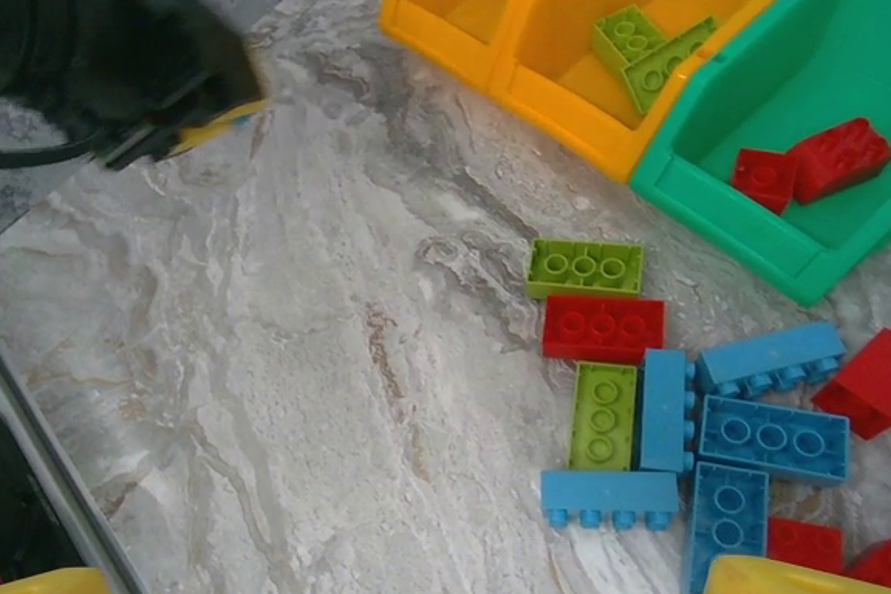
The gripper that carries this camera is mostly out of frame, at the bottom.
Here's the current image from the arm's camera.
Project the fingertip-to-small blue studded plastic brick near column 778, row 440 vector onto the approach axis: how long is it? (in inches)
7.1
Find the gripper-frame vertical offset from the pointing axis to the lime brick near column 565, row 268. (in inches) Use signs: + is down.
1.1
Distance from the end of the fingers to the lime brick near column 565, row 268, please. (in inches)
11.5
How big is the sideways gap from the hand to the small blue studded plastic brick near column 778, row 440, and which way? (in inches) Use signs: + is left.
-7.3
